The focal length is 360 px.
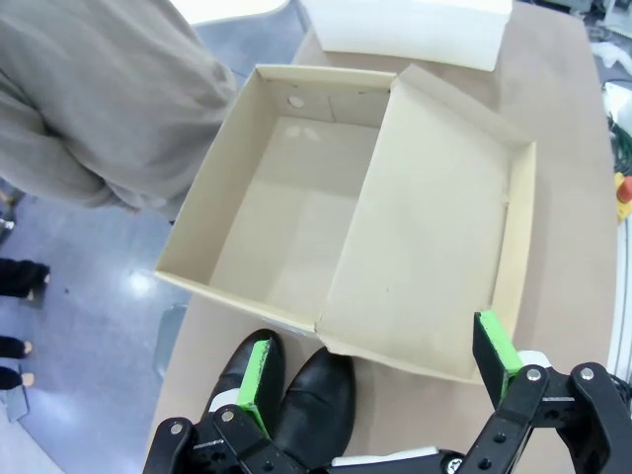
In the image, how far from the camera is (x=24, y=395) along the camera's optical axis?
5.297 ft

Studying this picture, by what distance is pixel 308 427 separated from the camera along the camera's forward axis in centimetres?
36.2

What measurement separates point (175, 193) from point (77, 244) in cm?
172.3

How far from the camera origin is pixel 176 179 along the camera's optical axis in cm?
59.9

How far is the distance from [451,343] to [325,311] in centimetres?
15.8

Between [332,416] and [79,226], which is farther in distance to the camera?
[79,226]

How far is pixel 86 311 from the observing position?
1.67m

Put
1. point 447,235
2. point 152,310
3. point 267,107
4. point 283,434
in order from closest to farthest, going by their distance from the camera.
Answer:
point 283,434 < point 447,235 < point 267,107 < point 152,310

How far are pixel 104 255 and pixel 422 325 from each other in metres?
1.91

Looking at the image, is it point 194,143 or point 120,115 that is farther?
point 194,143

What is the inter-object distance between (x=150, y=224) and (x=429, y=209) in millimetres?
1679

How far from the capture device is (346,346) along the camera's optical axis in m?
0.33

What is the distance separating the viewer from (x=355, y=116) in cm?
52.1

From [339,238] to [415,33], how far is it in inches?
14.32

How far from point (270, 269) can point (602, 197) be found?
0.51 metres

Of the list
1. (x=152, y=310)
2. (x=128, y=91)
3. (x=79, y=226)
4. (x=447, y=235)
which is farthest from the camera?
(x=79, y=226)

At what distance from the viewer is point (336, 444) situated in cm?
36.2

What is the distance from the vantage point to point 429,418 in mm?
385

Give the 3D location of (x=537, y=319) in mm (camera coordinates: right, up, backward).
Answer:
(281, -98, -391)

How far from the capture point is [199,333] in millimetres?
490

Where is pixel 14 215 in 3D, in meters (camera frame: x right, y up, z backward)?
(-2.524, 0.226, -2.213)

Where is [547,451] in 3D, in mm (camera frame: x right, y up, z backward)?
(289, -263, -329)

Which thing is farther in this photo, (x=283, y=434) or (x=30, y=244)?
(x=30, y=244)
